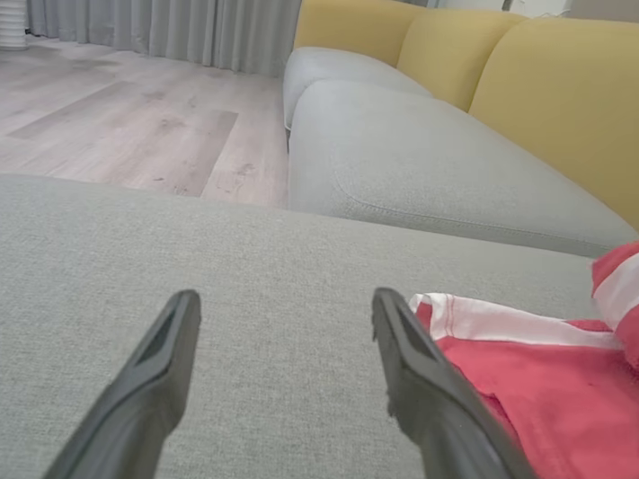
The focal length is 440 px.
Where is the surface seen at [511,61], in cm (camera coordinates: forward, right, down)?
(142.4, 58.9, -54.7)

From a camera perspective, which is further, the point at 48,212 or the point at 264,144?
the point at 264,144

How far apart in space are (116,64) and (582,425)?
10.808 feet

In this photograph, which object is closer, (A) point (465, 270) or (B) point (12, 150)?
(A) point (465, 270)

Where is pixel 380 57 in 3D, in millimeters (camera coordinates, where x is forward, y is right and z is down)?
(2685, 355, -1071)

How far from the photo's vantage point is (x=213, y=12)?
3325 millimetres

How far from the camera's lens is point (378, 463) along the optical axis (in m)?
0.212

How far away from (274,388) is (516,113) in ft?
4.328

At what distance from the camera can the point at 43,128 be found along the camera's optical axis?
156.8cm

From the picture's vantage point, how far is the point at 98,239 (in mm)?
338

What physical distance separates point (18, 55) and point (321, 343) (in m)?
3.189

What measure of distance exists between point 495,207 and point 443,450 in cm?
68.1

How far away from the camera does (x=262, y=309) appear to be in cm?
29.4

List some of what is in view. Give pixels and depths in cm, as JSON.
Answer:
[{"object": "grey seat", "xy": [410, 157], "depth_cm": 79.3}, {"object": "garment", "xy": [607, 411], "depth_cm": 25.0}]

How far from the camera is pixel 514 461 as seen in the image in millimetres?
65

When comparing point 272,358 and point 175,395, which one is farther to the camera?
point 272,358

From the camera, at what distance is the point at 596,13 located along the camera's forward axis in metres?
1.537

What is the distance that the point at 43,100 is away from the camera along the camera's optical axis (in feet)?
6.178
